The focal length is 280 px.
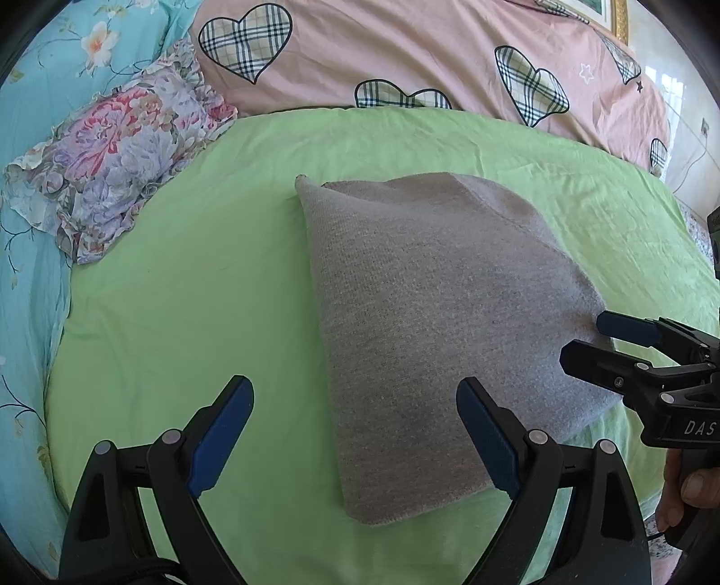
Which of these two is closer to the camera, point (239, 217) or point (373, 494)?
point (373, 494)

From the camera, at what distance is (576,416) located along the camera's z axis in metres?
0.146

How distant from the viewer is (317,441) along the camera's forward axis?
6.93 inches

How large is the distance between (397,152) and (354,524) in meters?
0.489

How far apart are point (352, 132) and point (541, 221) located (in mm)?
377

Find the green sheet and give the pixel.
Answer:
[203,293]

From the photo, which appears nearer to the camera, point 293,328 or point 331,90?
point 293,328

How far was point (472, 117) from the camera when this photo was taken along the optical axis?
19.32 inches

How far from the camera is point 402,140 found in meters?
0.443

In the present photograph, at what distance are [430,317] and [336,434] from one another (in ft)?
0.317

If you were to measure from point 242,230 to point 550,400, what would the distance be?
360 mm

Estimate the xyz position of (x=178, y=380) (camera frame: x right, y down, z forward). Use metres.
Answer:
(-0.153, 0.068, 0.199)

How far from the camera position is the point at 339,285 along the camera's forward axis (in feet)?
0.631

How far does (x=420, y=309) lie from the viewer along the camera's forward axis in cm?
17.7

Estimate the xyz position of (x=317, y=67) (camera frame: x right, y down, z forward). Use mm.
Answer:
(-82, -501, 431)

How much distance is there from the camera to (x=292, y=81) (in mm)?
455

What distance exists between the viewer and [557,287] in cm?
18.8
